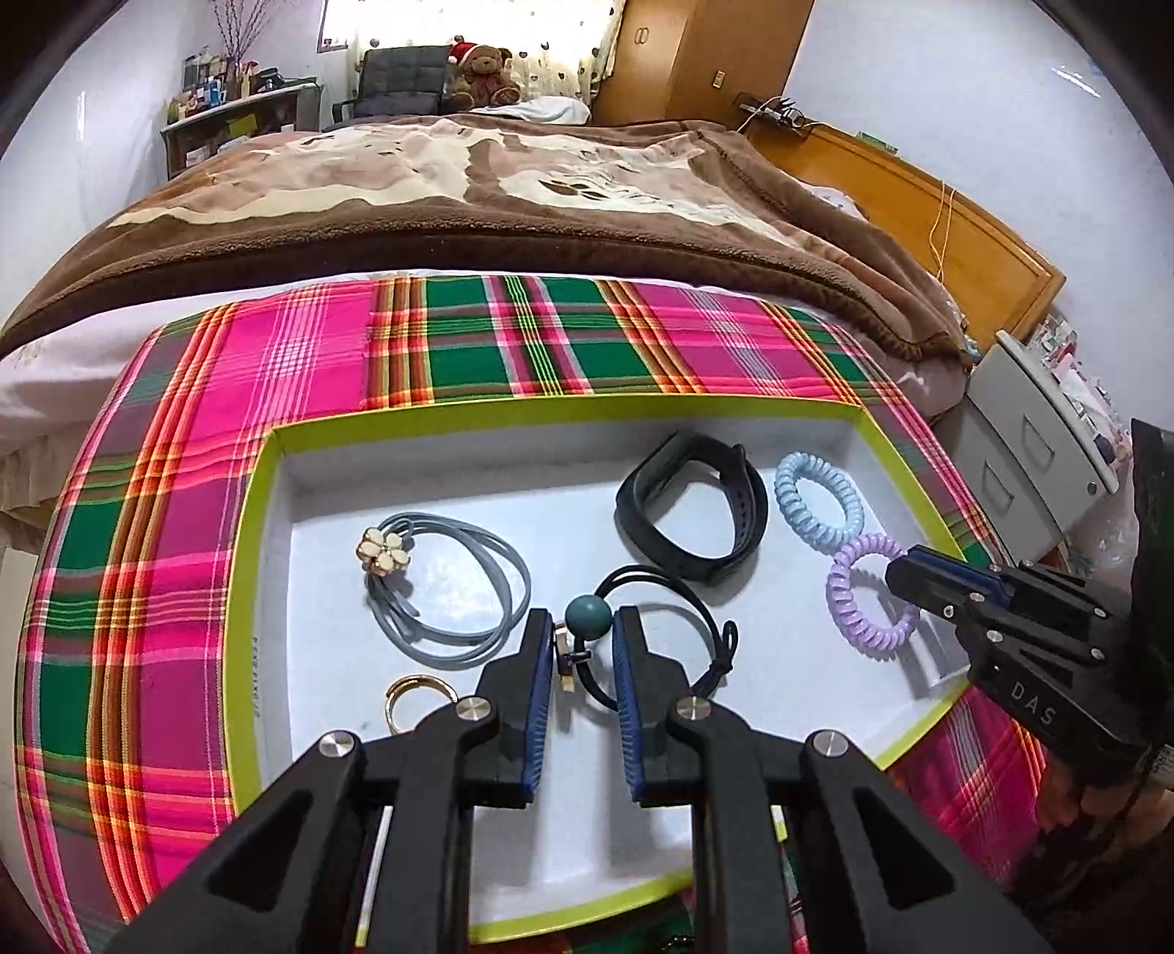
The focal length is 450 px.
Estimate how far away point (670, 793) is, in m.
0.065
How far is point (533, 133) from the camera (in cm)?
109.9
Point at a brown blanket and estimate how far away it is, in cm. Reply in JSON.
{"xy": [483, 194], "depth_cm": 52.3}
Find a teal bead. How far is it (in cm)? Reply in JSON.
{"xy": [588, 617], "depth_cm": 12.4}
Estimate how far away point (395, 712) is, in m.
0.112
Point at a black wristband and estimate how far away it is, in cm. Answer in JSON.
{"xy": [743, 488], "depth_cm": 17.4}
